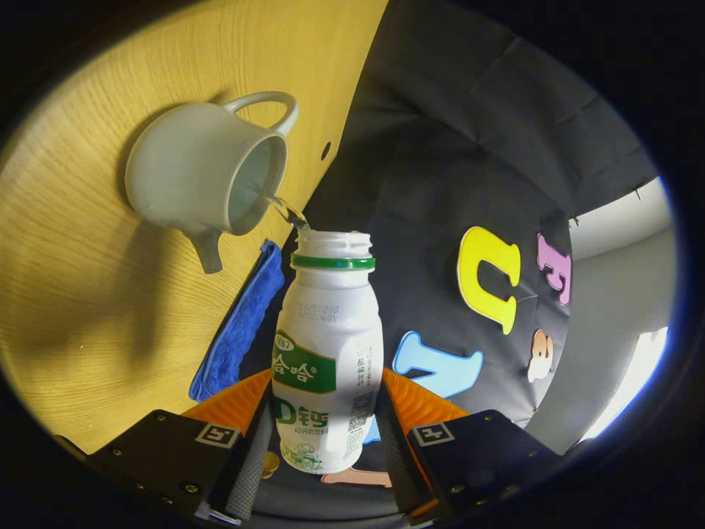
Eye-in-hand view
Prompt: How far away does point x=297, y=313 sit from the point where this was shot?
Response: 9.5cm.

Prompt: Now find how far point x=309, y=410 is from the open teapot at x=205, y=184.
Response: 12.0cm.

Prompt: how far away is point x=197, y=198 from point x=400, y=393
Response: 13.4cm.

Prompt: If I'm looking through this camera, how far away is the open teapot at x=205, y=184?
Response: 6.8cm.

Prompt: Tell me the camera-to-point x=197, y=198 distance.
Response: 7.0cm.

